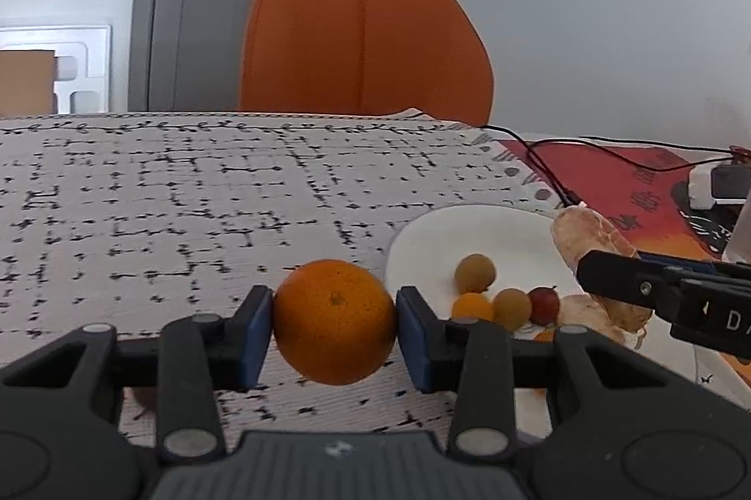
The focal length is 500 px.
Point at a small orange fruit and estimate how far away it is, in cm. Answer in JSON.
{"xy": [333, 313], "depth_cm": 13.2}
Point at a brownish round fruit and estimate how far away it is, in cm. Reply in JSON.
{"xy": [474, 274], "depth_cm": 29.9}
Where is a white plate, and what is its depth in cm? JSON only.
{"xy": [425, 253], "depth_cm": 30.5}
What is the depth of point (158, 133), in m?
0.435
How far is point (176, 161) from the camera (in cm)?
39.2
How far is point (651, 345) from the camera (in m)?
0.264
